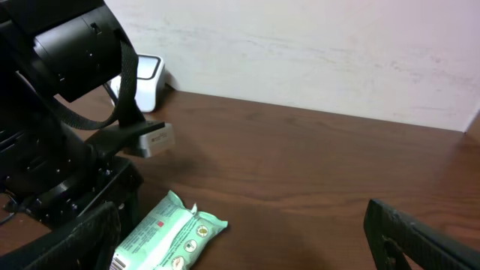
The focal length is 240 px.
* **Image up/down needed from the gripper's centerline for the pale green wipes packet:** down
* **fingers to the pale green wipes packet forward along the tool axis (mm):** 90
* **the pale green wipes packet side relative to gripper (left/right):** left
